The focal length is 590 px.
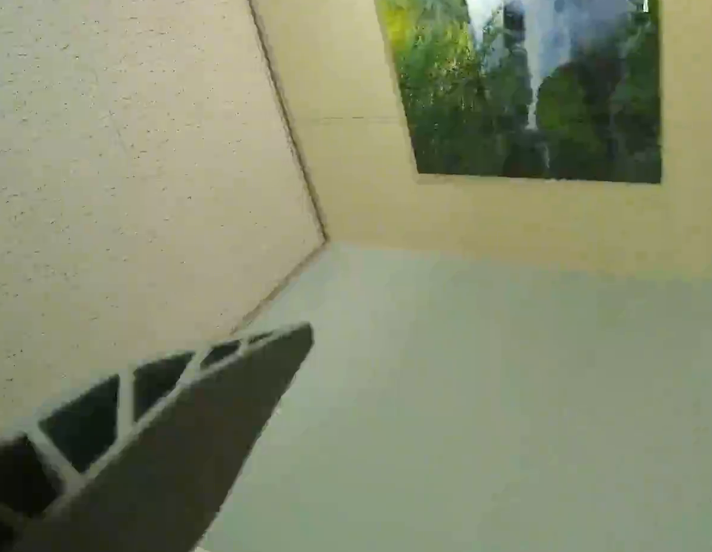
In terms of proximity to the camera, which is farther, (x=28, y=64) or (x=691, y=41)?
(x=28, y=64)

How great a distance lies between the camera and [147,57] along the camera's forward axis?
164.3 cm

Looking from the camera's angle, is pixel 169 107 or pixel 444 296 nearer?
pixel 169 107

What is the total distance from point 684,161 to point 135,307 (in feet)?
5.21

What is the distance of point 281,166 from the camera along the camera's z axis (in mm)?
2124

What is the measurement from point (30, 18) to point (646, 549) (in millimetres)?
1785

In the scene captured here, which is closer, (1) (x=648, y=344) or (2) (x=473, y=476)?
(2) (x=473, y=476)

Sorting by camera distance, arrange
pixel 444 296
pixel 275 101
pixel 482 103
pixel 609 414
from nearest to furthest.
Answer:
pixel 609 414 < pixel 482 103 < pixel 444 296 < pixel 275 101

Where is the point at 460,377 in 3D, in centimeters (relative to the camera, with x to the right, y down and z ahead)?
(27.2, 28.4, 158.9)

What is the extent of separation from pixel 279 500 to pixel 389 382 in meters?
0.41

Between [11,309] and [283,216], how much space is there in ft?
3.09

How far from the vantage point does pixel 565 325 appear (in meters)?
1.64

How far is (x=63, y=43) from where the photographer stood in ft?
4.72

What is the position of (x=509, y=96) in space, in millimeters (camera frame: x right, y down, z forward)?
(428, -509, 1595)

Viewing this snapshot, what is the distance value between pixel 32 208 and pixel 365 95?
3.240 ft

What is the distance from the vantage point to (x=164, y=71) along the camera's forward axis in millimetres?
1694

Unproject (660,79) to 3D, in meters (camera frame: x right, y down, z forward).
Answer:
(0.779, -0.498, 1.339)

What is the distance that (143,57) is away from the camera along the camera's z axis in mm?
1626

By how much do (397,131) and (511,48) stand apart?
19.94 inches

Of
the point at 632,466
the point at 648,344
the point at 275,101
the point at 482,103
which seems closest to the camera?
the point at 632,466

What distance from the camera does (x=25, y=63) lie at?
1.38m

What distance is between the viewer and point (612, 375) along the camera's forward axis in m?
1.45

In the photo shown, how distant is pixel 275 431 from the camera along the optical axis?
160.7 centimetres
